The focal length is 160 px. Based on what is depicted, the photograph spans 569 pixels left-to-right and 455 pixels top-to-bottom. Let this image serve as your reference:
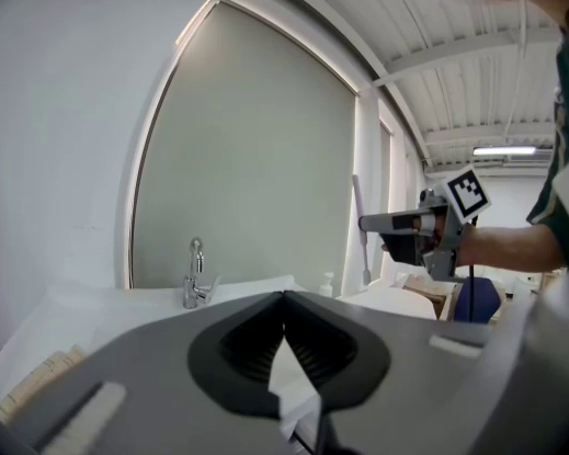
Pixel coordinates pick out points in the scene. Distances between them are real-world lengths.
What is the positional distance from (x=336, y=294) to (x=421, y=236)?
4.643 feet

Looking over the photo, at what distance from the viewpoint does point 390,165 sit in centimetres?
208.3

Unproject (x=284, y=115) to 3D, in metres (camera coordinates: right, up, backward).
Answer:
(0.004, 0.707, -0.909)

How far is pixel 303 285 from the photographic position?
1168 mm

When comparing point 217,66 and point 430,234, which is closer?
point 430,234

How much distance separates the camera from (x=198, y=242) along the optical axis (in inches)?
16.44

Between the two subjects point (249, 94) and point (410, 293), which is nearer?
point (249, 94)

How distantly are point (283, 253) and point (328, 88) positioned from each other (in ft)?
4.750

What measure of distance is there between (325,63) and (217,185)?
1.512 metres

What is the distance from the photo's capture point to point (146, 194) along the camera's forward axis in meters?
0.546

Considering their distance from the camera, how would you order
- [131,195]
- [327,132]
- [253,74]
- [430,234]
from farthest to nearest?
1. [327,132]
2. [253,74]
3. [131,195]
4. [430,234]

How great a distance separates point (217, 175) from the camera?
722mm

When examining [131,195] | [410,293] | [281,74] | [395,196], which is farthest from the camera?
[395,196]

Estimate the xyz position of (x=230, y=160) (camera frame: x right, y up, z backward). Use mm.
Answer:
(-266, 330, -750)

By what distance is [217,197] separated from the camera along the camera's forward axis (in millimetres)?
736

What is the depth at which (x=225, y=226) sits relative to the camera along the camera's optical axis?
77.7 centimetres

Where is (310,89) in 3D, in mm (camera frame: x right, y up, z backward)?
(215, 1066, -1026)

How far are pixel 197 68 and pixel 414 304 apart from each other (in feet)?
7.236

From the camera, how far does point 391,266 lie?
2.152m

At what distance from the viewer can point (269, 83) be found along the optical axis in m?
0.810

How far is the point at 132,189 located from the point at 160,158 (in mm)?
175

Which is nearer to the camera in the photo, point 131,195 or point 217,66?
point 131,195

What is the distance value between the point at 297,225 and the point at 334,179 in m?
0.534
